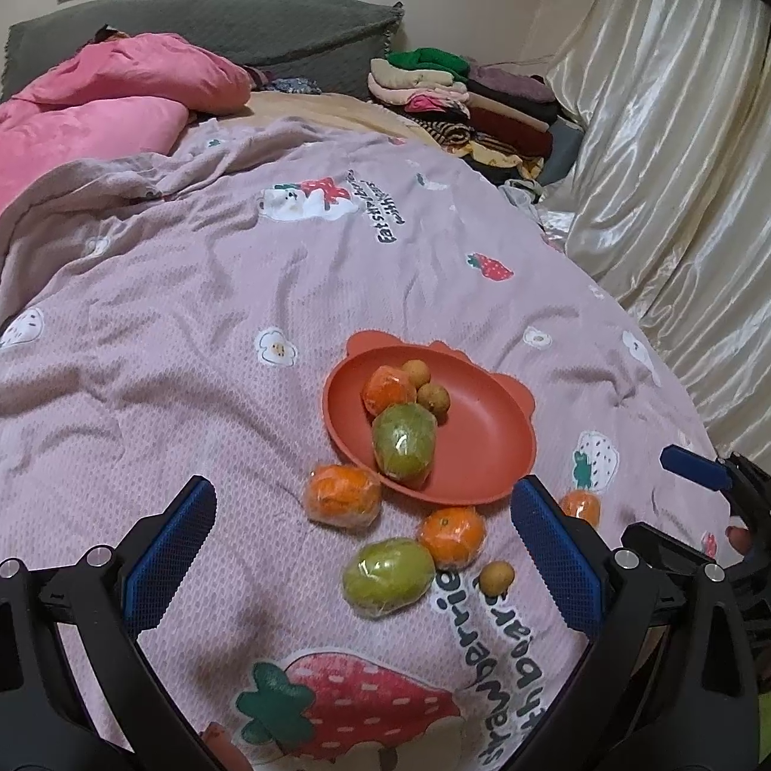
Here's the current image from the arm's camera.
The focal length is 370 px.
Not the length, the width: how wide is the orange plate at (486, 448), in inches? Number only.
6.2
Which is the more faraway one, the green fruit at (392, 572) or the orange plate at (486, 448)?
orange plate
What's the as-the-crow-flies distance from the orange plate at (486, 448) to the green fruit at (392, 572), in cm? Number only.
13.1
